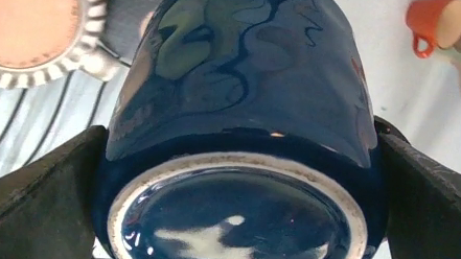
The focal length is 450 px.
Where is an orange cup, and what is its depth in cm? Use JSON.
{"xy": [436, 14], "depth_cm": 53.1}
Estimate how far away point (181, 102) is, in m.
0.105
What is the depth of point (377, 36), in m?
0.557
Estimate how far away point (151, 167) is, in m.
0.100
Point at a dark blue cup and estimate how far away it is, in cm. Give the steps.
Location: (238, 209)
Edge pixels: (109, 137), (375, 137)
Apparent size = 375 - 109 = 266 px
Real size ≈ 6.7 cm
Distance = focal length · real size / apparent size = 450 · 6.7 / 266 = 11.3 cm
